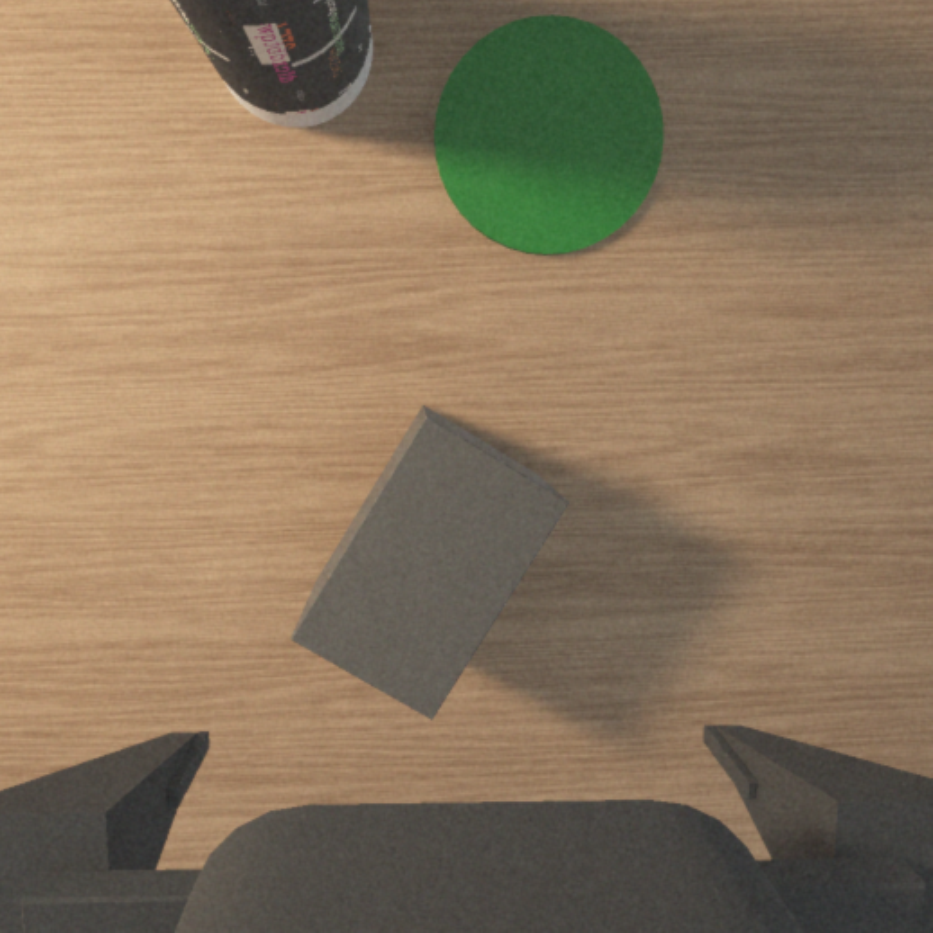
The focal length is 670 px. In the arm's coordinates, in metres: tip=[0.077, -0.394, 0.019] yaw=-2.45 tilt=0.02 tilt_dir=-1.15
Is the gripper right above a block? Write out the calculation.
Block: pixel (427, 562)
Going straight down, the gripper lands at: (440, 593)
Error right in the picture ≈ -0.005 m
Error up in the picture ≈ 0.011 m
Picture right, in the arm's axes = (cos(yaw), sin(yaw)) = (cos(-2.45), sin(-2.45)) = (-0.770, -0.638)
Picture up, in the arm's axes = (-sin(yaw), cos(yaw)) = (0.638, -0.770)
Move = error right × picture right + error up × picture up = -0.005 × (-0.770, -0.638) + 0.011 × (0.638, -0.770) = (0.011, -0.005) m
Target = tip + move = (0.077, -0.394) + (0.011, -0.005) = (0.088, -0.399) m
Length of the move = √(0.011² + (-0.005)²) = 0.012 m
Lined up (within 0.02 m)? 0.012 < 0.02, so yes
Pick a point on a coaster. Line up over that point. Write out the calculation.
Coaster: pixel (548, 134)
Going straight down, the gripper lands at: (440, 593)
Error right in the picture ≈ 0.048 m
Error up in the picture ≈ 0.179 m
Picture right, in the arm's axes = (cos(yaw), sin(yaw)) = (cos(-2.45), sin(-2.45)) = (-0.770, -0.638)
Picture up, in the arm's axes = (-sin(yaw), cos(yaw)) = (0.638, -0.770)
Move = error right × picture right + error up × picture up = 0.048 × (-0.770, -0.638) + 0.179 × (0.638, -0.770) = (0.077, -0.168) m
Target = tip + move = (0.077, -0.394) + (0.077, -0.168) = (0.154, -0.562) m
Length of the move = √(0.077² + (-0.168)²) = 0.185 m
Lined up already (within 0.02 m)? 0.185 ≥ 0.02, so no
